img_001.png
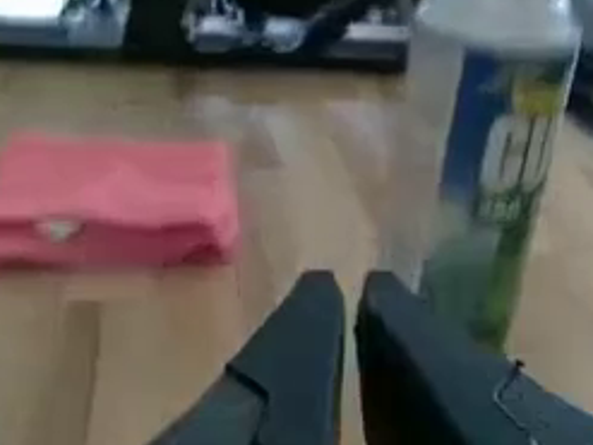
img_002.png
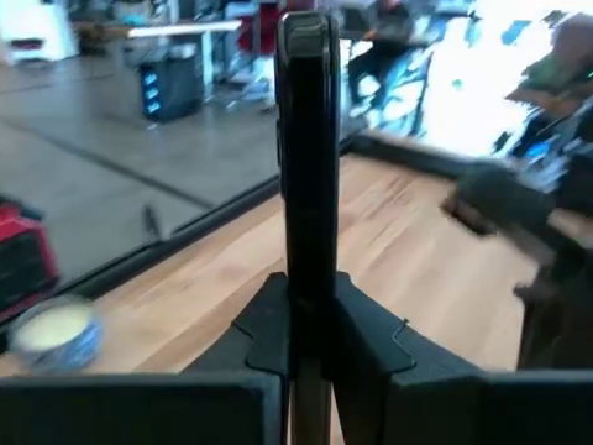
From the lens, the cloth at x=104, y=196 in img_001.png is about 430 mm away.
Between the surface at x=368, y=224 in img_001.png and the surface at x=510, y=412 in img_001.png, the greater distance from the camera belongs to the surface at x=368, y=224 in img_001.png.
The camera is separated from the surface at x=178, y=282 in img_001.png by 369 mm.
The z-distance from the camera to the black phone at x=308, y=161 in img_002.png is 78 mm.
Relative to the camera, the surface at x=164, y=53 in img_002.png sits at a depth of 3475 mm.
